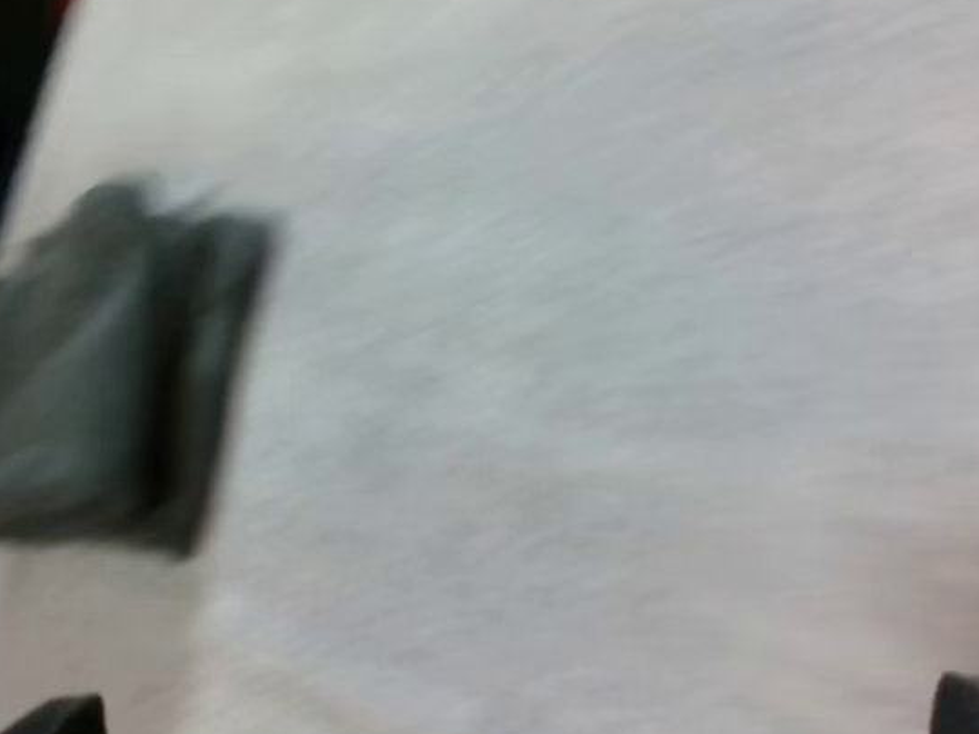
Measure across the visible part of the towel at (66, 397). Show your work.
Physical span ≈ 16.0 cm
Opposite edges: (31, 542), (119, 182)
Span in pixels = √((119 − 31)² + (542 − 182)²) = 371 px
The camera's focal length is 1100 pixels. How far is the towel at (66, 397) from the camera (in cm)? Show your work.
Depth = focal length × physical span / span in pixels = 1100 × 16.0 / 371 = 47.4 cm
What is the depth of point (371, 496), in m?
0.434
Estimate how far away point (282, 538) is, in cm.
46.4
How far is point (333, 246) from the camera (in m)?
0.475
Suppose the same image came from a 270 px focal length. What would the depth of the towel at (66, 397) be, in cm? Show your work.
Depth = focal length × physical span / span in pixels = 270 × 16.0 / 371 = 11.6 cm
